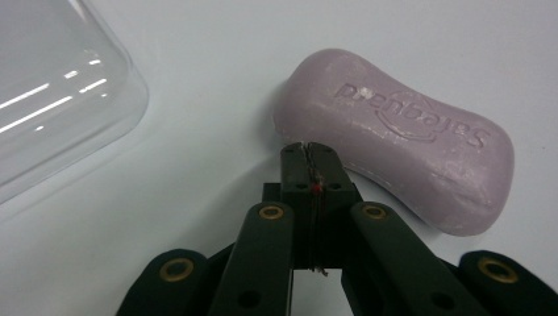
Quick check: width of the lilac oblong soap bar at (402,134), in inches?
roughly 1.5in

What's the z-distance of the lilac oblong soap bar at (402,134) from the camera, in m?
It's 0.104m away.

